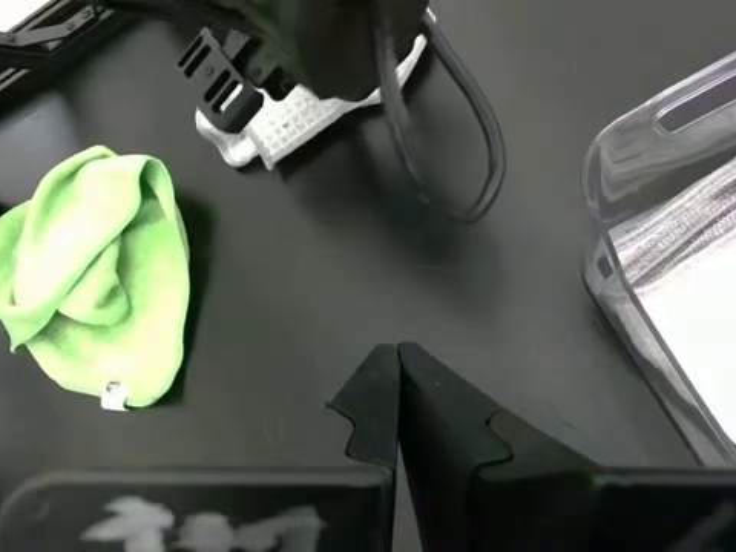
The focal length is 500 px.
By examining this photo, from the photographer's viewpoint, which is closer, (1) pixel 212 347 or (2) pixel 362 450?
(2) pixel 362 450

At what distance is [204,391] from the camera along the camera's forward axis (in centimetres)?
33.6

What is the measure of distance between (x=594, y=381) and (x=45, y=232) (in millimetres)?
396

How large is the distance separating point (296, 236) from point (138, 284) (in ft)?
0.421

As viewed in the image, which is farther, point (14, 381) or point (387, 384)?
point (14, 381)

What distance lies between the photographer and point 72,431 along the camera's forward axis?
1.165 feet

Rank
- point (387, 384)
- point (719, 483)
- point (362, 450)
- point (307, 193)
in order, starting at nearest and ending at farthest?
point (719, 483)
point (362, 450)
point (387, 384)
point (307, 193)

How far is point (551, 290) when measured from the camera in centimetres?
29.4

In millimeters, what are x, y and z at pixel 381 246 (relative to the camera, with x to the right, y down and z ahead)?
(8, -20, 332)

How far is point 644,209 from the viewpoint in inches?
10.98

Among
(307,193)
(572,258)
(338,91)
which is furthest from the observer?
(307,193)

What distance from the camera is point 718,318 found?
0.238 meters

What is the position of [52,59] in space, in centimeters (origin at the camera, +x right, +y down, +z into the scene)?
(-30.5, -21.0, 46.3)

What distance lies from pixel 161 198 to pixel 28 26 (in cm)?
29.8

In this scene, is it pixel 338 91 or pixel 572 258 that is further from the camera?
pixel 572 258

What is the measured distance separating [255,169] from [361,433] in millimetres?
343

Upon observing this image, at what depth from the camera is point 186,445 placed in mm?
328

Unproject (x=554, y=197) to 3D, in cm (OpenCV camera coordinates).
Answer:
(11.4, -4.8, 31.0)

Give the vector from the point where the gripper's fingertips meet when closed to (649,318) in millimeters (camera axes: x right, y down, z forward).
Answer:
(129, 1, 133)

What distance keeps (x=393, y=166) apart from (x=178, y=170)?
18.2cm

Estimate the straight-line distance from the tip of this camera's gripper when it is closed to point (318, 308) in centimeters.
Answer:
22.5

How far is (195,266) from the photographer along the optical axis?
1.211ft

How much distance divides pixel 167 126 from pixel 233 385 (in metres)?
0.235

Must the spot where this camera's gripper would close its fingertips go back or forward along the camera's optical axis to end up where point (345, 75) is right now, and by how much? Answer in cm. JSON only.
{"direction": "forward", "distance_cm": 8.0}

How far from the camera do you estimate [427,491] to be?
80 millimetres

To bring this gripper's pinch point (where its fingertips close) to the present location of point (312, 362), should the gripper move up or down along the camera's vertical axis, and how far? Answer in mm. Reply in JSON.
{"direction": "down", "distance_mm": 37}

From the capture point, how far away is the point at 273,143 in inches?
13.70
